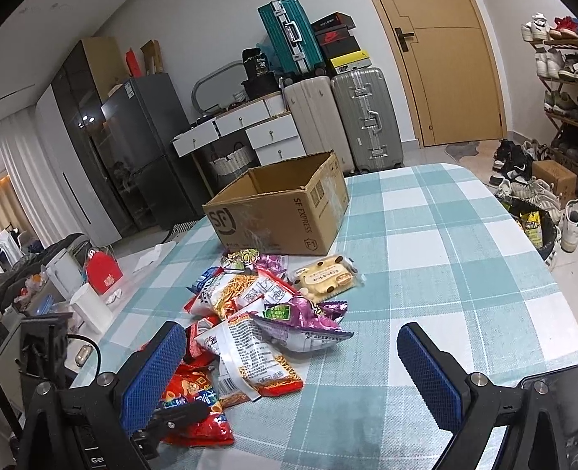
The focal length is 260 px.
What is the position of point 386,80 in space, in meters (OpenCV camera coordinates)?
(0.853, -1.384, 1.872)

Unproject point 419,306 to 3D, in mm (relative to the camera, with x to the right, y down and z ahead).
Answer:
(147, 78, 256)

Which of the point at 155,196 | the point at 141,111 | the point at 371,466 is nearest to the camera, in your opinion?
the point at 371,466

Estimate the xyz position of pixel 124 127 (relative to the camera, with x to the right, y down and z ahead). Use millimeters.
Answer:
(-1656, -1120, 2051)

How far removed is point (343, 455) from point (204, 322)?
9.52 inches

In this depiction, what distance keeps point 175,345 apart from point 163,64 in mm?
3047

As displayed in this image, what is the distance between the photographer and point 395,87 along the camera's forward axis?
6.185ft

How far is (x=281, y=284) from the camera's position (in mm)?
314

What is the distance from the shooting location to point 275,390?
8.56 inches

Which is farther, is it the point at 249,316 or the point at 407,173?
the point at 407,173

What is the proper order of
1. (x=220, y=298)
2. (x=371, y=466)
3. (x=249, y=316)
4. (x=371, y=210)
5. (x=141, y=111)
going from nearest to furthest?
(x=371, y=466)
(x=249, y=316)
(x=220, y=298)
(x=371, y=210)
(x=141, y=111)

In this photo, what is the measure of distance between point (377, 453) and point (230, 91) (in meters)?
2.580

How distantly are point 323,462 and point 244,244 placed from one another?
0.383 metres

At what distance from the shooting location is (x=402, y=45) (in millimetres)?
1657

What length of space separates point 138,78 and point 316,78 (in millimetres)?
1676

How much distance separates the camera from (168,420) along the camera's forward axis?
0.529 ft

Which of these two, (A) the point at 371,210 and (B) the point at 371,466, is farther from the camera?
(A) the point at 371,210

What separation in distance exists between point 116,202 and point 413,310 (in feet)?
11.096

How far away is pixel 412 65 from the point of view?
1734 millimetres

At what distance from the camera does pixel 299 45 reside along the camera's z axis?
1.513 m

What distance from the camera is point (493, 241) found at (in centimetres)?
28.4

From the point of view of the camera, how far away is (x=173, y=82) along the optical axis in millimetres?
2193

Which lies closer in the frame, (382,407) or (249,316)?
(382,407)
